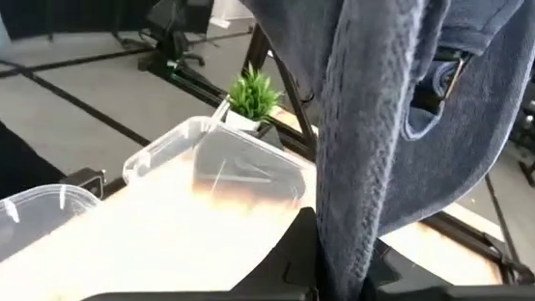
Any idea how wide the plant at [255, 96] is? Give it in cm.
9.5 cm
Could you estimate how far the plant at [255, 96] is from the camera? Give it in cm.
66.5 cm
